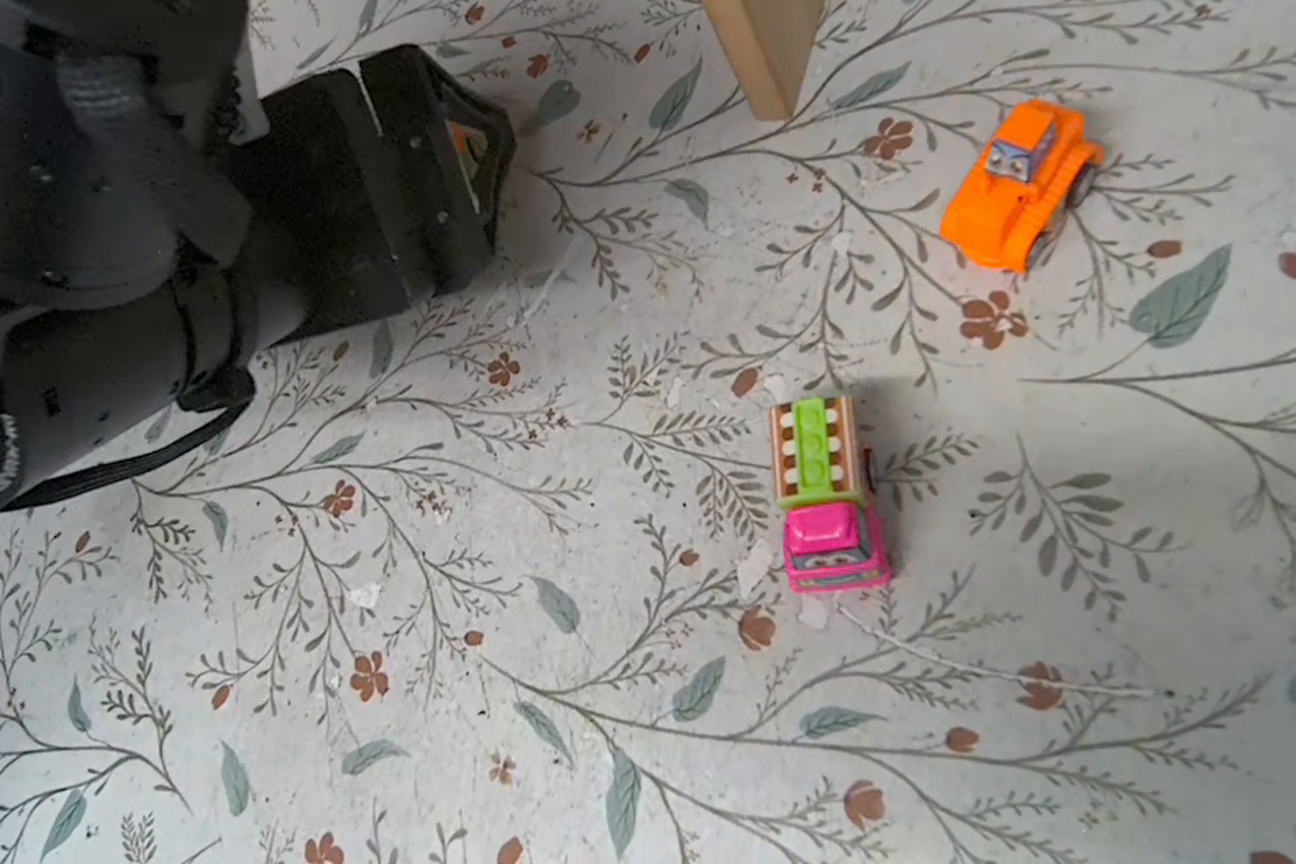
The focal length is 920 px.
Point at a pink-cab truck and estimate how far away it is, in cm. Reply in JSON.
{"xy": [820, 460], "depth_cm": 26.2}
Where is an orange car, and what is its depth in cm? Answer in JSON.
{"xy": [1038, 165], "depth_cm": 26.6}
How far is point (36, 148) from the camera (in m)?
0.158
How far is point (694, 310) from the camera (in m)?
0.335
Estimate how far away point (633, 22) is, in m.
0.391
